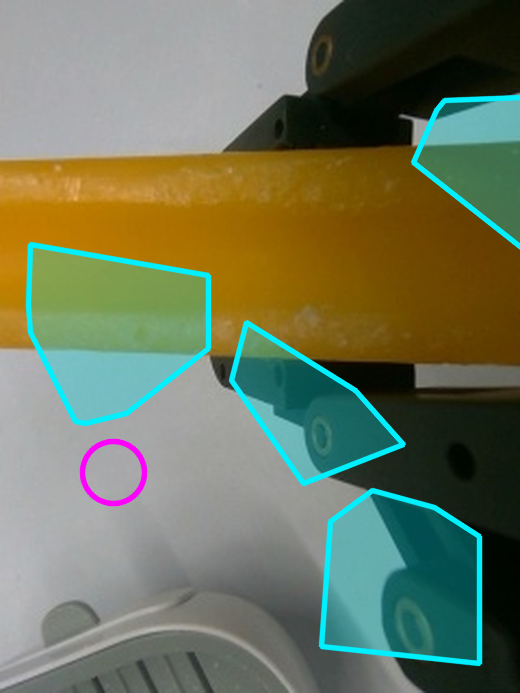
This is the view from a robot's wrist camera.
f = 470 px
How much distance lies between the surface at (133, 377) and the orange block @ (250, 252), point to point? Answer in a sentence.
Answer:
Taking depth into account, the surface at (133, 377) and the orange block @ (250, 252) are 14.9 centimetres apart.
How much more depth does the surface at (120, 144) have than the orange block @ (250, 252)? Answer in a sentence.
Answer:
Relative to the camera, the surface at (120, 144) is deeper than the orange block @ (250, 252) by 14.9 centimetres.
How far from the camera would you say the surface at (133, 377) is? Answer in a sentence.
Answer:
The z-distance from the camera to the surface at (133, 377) is 20.8 centimetres.
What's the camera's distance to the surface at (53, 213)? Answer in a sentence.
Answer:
The z-distance from the camera to the surface at (53, 213) is 7.5 centimetres.
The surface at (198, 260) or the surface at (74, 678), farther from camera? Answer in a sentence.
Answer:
Of the two, the surface at (198, 260) and the surface at (74, 678), the farther is the surface at (74, 678).
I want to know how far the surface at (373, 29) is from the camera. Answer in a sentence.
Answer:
The range from the camera to the surface at (373, 29) is 6.1 centimetres.
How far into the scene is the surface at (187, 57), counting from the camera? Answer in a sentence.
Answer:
Seen from the camera, the surface at (187, 57) lies at a depth of 21.8 centimetres.
